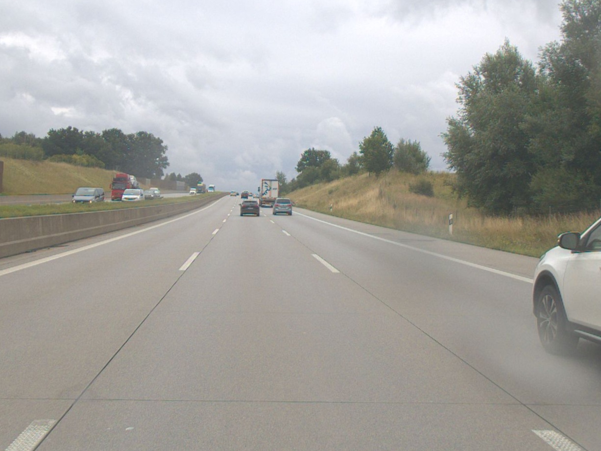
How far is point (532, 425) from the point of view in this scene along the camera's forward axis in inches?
222

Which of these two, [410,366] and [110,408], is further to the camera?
[410,366]

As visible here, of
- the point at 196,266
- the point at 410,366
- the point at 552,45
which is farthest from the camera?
the point at 552,45

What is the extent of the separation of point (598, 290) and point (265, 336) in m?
3.65

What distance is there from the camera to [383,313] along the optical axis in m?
11.3

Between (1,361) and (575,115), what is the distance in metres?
45.1

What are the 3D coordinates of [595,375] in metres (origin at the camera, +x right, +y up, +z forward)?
(2.71, -1.31, 7.44)

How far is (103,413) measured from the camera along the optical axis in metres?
5.68

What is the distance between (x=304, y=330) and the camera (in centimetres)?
958

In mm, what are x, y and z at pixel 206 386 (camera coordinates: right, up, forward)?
(-794, -1290, 6692)

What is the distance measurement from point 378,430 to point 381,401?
74 centimetres

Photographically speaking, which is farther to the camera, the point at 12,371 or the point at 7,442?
the point at 12,371

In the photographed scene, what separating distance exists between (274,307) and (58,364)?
4.76 metres

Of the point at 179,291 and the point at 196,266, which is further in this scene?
the point at 196,266

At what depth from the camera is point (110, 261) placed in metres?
19.5

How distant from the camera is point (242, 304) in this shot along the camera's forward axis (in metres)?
11.9

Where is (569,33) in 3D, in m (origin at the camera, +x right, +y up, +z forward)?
(15.79, 10.74, 46.79)

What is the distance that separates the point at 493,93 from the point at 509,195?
7536mm

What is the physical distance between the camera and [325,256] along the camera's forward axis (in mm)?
22556

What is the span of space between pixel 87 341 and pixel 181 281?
21.3 ft

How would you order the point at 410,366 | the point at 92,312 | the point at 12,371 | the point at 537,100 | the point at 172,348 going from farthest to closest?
the point at 537,100 → the point at 92,312 → the point at 172,348 → the point at 410,366 → the point at 12,371

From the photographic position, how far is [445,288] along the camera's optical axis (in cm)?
1480

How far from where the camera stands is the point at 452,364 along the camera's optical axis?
25.2 feet
